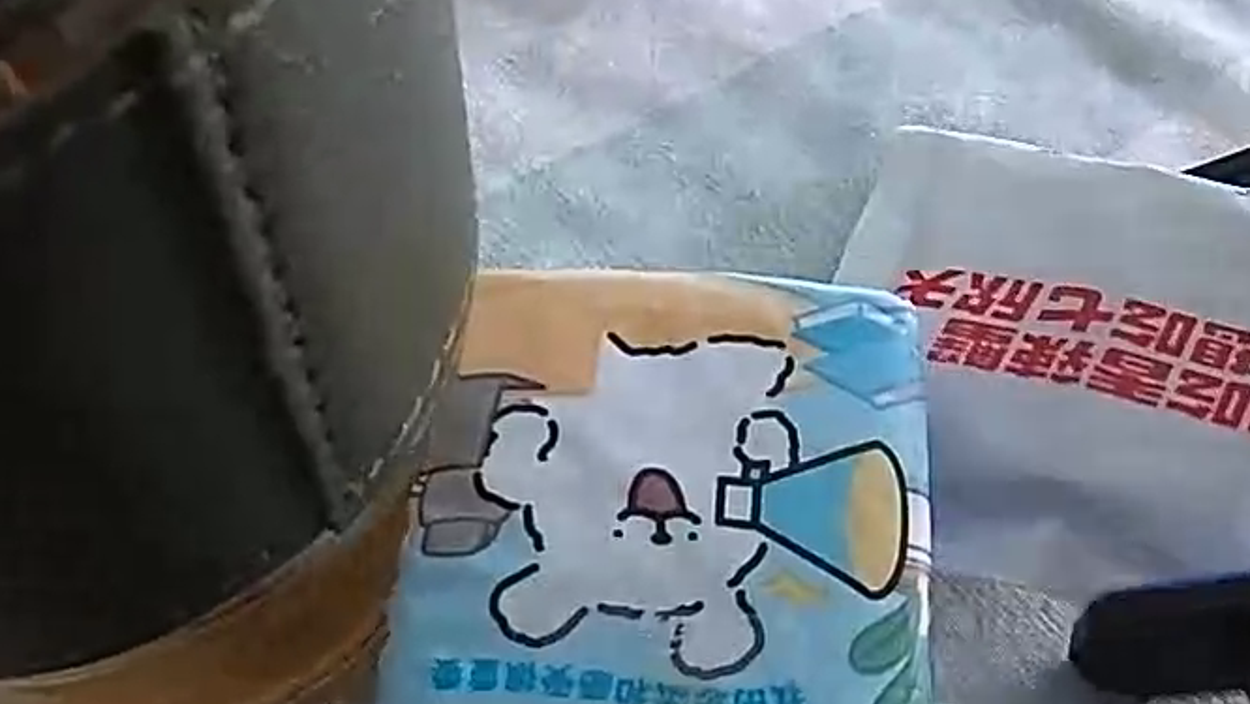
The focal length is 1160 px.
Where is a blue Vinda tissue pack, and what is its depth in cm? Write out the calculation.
Position in the image: (646, 639)
Endpoints: (394, 613), (927, 660)
Apparent span = √((927 − 394)² + (660 − 613)²) = 535 px
Physical span ≈ 5.0 cm
Distance from the camera = focal length × physical span / apparent span = 1160 × 5.0 / 535 = 10.8 cm
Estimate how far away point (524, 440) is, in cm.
11.5
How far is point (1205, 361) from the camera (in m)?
0.14
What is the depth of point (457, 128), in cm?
9.1
